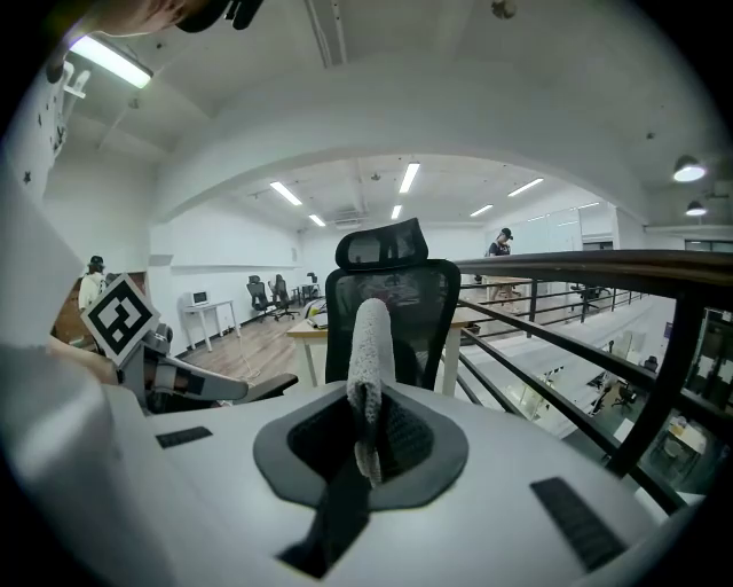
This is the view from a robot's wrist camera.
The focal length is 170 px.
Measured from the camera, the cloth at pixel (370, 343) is 11 cm away.
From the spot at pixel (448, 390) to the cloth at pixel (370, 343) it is 90 cm.
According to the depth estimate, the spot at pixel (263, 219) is 427 cm from the camera.
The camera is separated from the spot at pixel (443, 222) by 473 cm.
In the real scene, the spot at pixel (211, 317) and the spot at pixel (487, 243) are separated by 711 cm, point to point.
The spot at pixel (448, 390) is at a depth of 77 cm.
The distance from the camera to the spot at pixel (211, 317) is 268 cm.
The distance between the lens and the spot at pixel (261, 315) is 419 cm.
